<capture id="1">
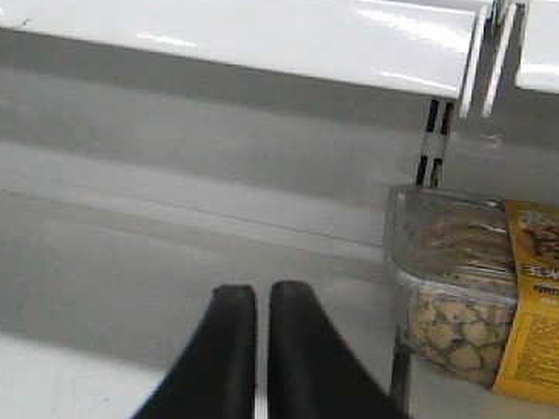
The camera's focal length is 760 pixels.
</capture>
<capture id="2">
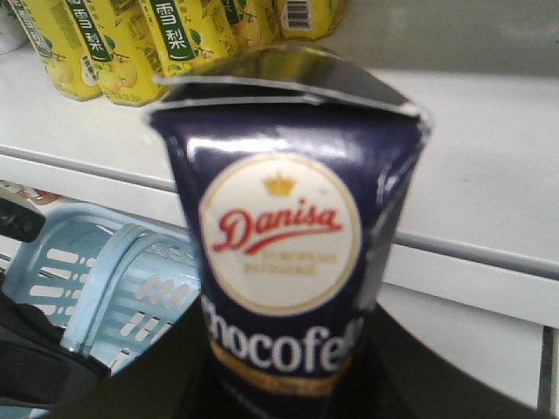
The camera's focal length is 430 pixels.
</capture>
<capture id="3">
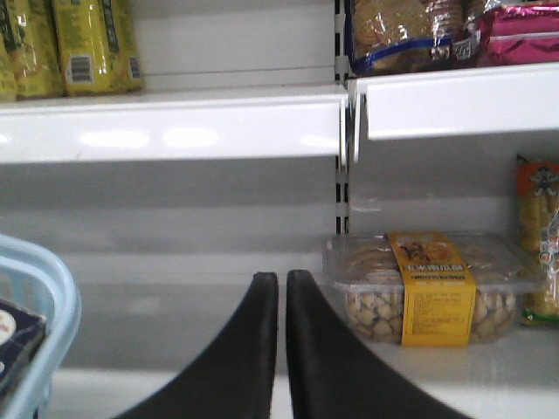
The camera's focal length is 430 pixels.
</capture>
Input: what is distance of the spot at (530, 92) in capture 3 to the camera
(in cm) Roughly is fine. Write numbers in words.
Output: Twenty-two centimetres.
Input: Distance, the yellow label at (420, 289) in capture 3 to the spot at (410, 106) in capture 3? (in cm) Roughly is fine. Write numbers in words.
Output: Twenty-eight centimetres.
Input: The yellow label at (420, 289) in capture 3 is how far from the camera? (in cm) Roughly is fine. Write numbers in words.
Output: Forty-five centimetres.
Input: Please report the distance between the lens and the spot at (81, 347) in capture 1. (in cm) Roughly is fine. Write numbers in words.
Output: Fifty-four centimetres.
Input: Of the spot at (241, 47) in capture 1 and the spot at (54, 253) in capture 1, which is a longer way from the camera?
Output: The spot at (54, 253) in capture 1.
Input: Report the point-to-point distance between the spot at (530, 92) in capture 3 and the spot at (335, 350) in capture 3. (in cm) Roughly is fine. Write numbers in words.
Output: Twenty centimetres.
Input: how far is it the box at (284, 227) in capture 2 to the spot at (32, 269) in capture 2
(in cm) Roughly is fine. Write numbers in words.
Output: Thirty centimetres.
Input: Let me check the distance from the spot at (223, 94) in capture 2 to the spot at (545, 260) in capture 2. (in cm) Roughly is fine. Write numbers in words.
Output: Twenty-two centimetres.
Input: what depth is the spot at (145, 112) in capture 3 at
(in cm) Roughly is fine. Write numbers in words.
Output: Twenty-six centimetres.
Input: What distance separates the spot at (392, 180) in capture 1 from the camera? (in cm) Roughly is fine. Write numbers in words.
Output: Sixty-four centimetres.
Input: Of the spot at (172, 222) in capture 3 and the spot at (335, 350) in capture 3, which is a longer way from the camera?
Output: The spot at (172, 222) in capture 3.
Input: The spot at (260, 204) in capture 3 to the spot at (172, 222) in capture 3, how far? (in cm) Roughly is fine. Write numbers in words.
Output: Fourteen centimetres.
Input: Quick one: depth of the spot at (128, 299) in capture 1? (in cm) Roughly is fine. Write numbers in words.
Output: Sixty centimetres.
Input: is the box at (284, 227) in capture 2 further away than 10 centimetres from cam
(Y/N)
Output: N.
